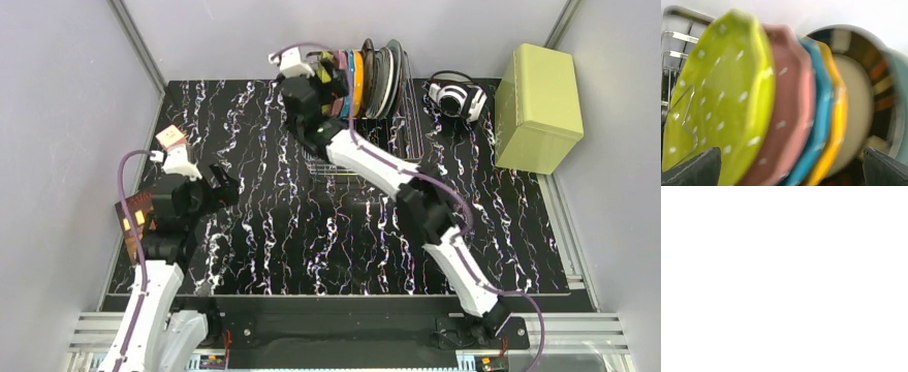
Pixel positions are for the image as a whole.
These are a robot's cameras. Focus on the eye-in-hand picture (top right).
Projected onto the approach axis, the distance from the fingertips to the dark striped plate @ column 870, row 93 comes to 4.2 in.
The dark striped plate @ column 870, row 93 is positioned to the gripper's right.
